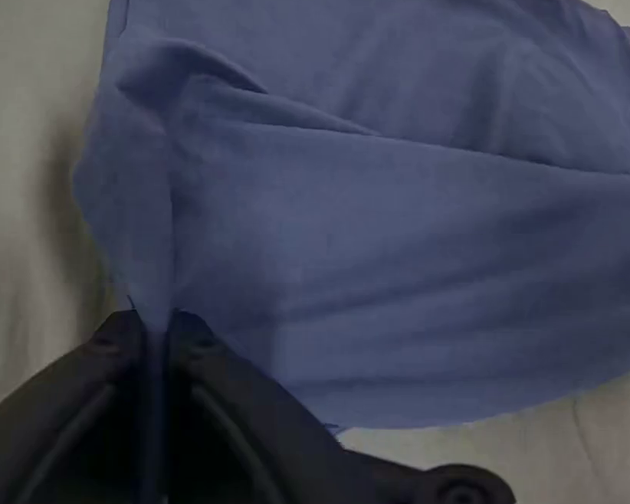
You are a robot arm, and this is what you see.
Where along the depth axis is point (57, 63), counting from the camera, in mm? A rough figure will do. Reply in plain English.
The z-distance from the camera to point (57, 63) is 174 millimeters.
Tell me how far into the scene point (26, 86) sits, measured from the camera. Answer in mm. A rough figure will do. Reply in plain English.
The z-distance from the camera to point (26, 86) is 164 millimeters.
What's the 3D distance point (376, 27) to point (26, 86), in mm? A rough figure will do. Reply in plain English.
From point (376, 27) to point (26, 86) it is 207 millimeters.
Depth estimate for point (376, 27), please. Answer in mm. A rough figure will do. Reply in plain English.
The camera is separated from point (376, 27) by 246 millimeters.
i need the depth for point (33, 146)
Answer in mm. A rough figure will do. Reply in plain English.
Point (33, 146) appears at a camera distance of 157 millimeters.
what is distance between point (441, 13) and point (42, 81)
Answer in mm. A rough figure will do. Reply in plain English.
As the crow flies, point (441, 13) to point (42, 81) is 262 millimeters.
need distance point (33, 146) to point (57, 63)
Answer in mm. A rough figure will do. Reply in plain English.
The actual distance between point (33, 146) and point (57, 63) is close to 52 millimeters.
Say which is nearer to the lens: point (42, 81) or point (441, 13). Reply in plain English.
In the depth comparison of point (42, 81) and point (441, 13), the closer one is point (42, 81).
